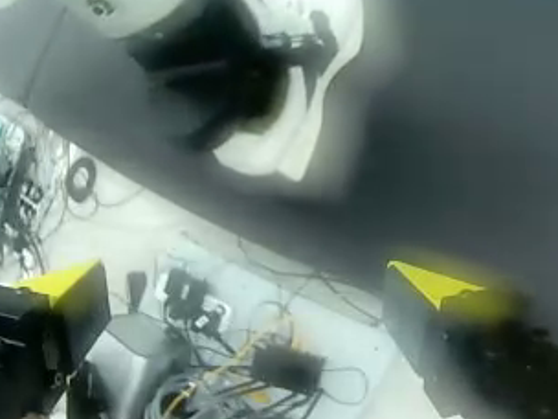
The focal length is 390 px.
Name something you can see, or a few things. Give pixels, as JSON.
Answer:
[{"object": "shoe", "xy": [309, 50]}]

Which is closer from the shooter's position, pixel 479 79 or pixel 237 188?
pixel 479 79

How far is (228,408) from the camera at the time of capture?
1.059 m

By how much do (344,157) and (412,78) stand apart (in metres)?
0.110

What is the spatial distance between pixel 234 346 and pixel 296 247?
0.813 meters

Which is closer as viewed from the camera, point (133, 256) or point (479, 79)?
point (479, 79)

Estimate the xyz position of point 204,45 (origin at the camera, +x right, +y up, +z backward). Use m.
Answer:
(-0.046, 0.102, -0.224)

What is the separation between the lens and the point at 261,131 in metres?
0.341

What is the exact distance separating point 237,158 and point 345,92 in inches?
5.73

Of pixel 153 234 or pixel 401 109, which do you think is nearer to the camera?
pixel 401 109

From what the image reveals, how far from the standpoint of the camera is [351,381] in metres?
1.001

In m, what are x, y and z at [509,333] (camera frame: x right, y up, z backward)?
(0.056, -0.033, -0.080)

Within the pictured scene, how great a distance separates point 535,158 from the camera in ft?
1.047

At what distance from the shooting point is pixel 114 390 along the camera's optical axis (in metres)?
1.008

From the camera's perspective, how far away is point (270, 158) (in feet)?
1.128

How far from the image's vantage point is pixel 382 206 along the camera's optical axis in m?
0.374

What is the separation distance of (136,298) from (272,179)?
1127mm

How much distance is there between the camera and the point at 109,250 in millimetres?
1472
